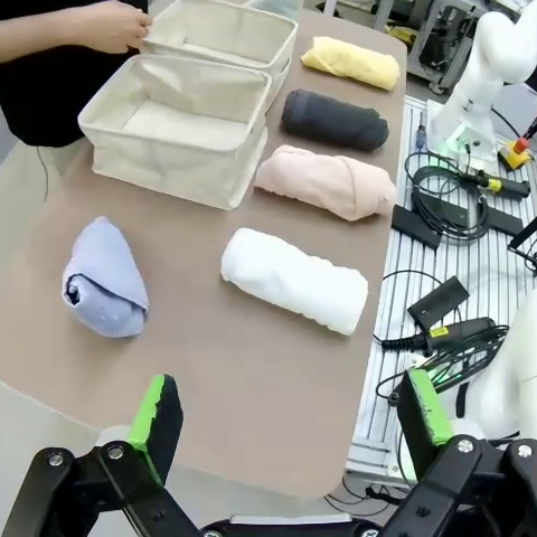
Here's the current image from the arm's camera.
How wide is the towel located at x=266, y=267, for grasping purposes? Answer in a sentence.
The width of the towel located at x=266, y=267 is 80 millimetres.
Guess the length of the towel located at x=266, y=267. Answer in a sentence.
A ruler laid along the towel located at x=266, y=267 would read about 206 millimetres.
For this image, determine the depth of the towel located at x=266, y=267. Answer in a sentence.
In camera coordinates, the towel located at x=266, y=267 has a depth of 548 millimetres.
